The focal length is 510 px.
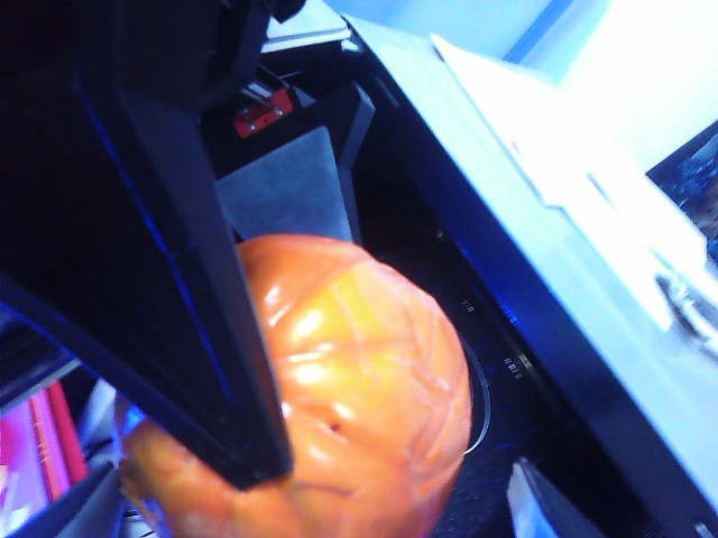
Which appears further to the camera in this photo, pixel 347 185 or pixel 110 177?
pixel 347 185

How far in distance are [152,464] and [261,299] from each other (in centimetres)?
3.4

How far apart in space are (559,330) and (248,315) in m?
0.192

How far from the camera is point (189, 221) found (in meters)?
0.070

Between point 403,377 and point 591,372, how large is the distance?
169 mm

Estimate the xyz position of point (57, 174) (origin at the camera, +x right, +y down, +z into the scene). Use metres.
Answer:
(-0.045, -0.014, 0.074)

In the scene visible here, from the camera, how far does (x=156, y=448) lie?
0.290 ft

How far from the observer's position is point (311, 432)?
86mm

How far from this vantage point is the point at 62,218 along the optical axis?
0.076 meters

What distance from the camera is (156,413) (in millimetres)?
80

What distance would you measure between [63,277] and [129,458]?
3.5cm

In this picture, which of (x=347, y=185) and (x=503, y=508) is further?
(x=503, y=508)

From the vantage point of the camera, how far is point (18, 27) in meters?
0.071

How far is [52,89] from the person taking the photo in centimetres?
7.2

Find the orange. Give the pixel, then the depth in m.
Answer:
[359, 371], 0.088 m

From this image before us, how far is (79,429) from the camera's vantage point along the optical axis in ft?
1.973

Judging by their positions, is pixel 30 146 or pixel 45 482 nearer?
pixel 30 146

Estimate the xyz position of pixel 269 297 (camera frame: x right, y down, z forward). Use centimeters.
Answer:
(-1.7, 0.5, 9.0)
